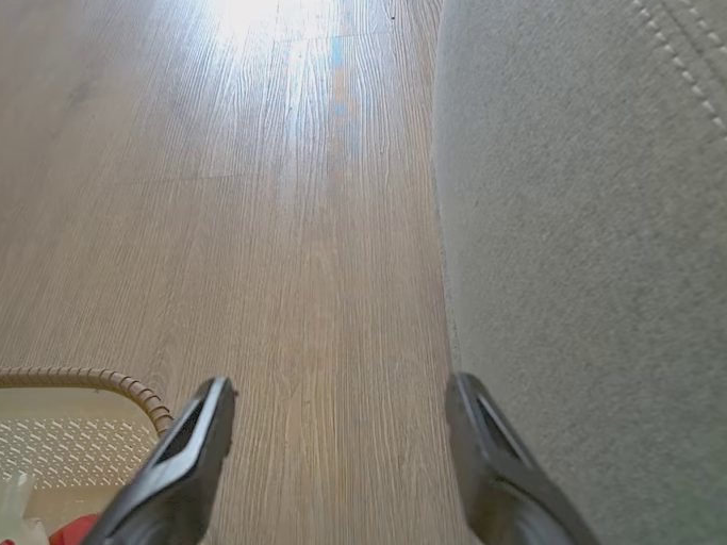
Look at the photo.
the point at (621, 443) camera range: 13.8 cm.
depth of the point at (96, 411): 29.4 cm.
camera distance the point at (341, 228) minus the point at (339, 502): 17.5 cm.
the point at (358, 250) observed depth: 54.3 cm.
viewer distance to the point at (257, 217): 57.9 cm.
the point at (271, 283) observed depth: 51.9 cm.
